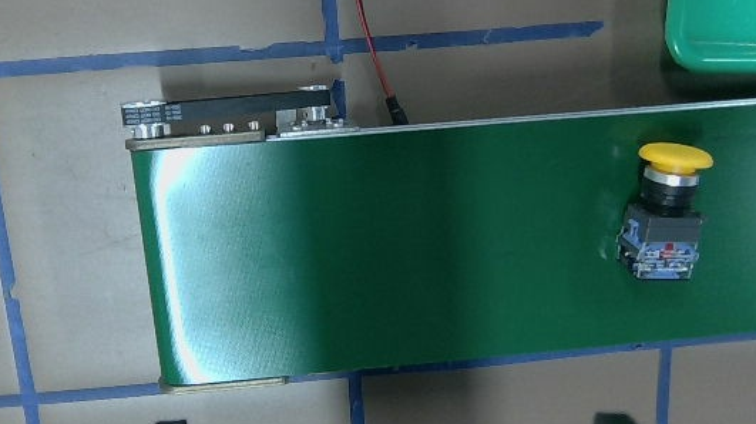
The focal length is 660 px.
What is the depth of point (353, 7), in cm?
43.7
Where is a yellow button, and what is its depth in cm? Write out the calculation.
Location: (679, 160)
Edges: (644, 158), (712, 158)
Size in pixels = 712 - 644 = 68 px
Actual size: about 3.8 cm
Depth = focal length * actual size / size in pixels = 660 * 3.8 / 68 = 36.9 cm
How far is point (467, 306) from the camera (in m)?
0.410
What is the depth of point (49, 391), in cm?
48.4
